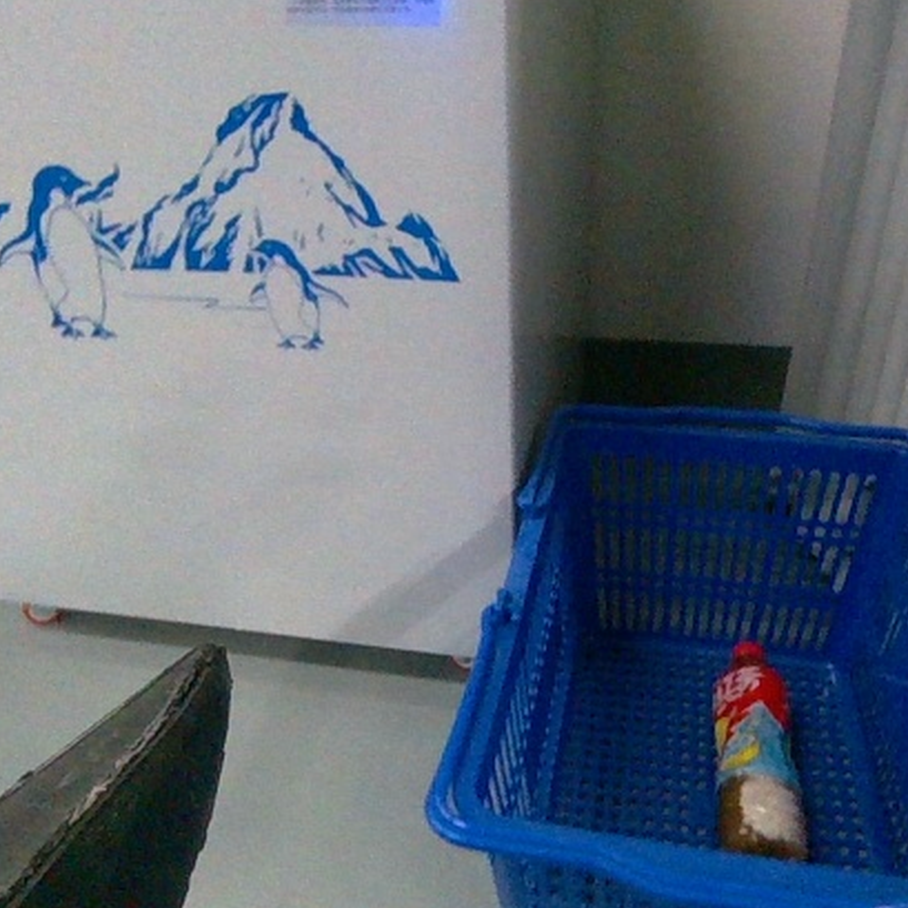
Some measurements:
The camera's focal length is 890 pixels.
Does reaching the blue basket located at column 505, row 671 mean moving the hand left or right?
left

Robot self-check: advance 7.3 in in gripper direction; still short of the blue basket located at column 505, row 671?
yep

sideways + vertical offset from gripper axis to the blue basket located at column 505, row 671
left 0.5 in, then down 11.5 in

